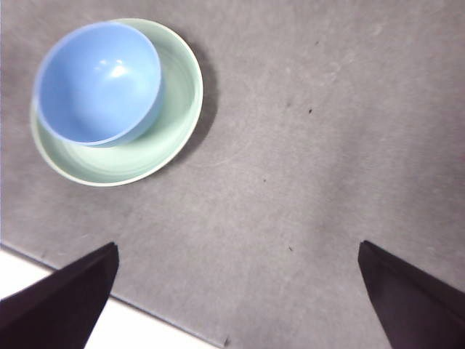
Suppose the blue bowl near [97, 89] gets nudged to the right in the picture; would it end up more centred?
Yes.
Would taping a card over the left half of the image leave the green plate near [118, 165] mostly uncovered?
No.
